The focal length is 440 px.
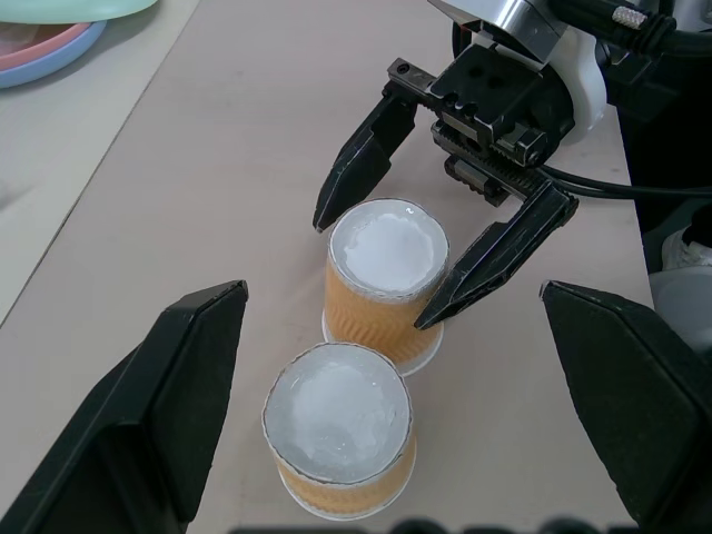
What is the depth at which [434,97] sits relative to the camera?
0.191 meters

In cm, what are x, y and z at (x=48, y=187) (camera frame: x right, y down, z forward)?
(-22.8, -5.9, 32.3)

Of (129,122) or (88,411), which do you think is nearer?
(88,411)

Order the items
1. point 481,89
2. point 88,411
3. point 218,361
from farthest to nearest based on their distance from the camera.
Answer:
point 481,89, point 218,361, point 88,411

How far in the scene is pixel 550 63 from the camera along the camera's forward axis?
172mm

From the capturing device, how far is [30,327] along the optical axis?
264 millimetres

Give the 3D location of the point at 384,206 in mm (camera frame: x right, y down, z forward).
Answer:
(13, -27, 195)

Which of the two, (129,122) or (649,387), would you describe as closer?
(649,387)

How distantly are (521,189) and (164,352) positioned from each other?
15.9cm

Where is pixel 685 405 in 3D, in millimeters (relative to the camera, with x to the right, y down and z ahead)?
(47, 20, 61)

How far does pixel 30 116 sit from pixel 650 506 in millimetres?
464

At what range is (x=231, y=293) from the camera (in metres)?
0.092

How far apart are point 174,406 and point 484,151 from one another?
16.9 cm

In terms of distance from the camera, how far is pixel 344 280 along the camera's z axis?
0.604 feet

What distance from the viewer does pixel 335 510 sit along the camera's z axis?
188 millimetres

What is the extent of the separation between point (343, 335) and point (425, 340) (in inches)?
1.60

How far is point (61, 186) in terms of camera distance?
1.061 feet

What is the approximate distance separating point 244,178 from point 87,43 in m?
0.222

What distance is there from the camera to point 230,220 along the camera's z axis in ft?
0.985

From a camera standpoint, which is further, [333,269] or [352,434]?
[333,269]

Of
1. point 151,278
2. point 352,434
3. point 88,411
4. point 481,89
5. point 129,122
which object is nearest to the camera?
point 88,411

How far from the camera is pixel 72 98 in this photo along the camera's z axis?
14.69 inches

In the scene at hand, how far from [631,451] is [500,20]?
0.138m
